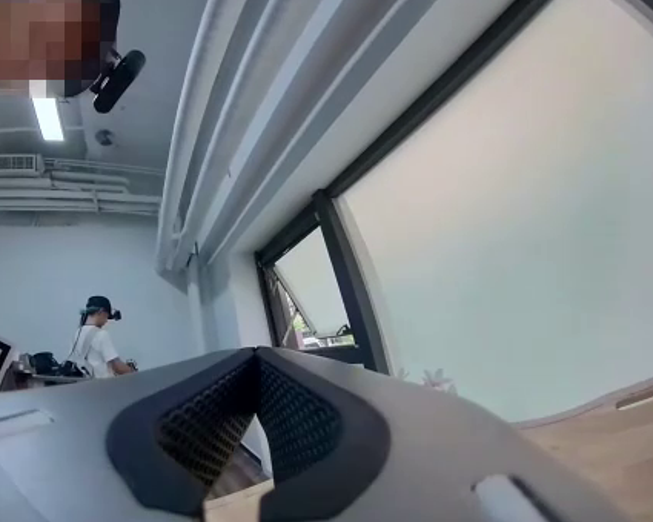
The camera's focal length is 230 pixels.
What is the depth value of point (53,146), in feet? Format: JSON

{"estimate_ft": 3.9}

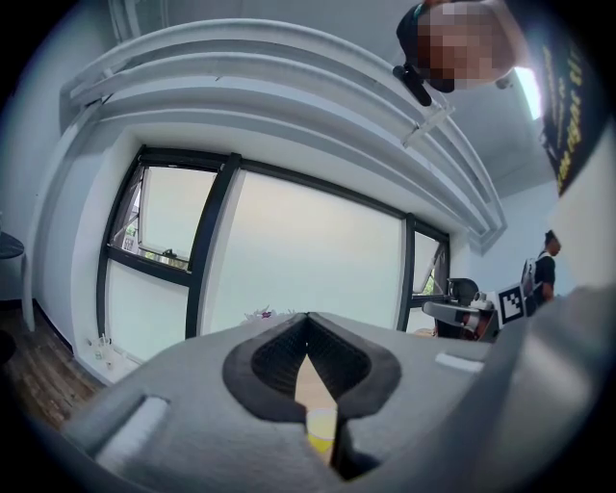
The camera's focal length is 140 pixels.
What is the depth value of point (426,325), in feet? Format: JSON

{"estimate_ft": 4.5}

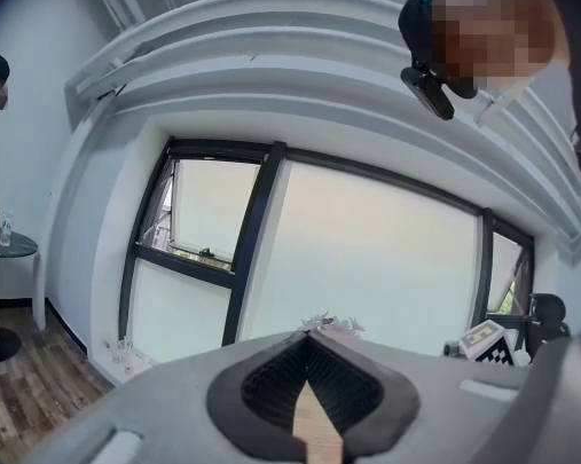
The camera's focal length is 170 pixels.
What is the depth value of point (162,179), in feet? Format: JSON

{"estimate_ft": 3.8}

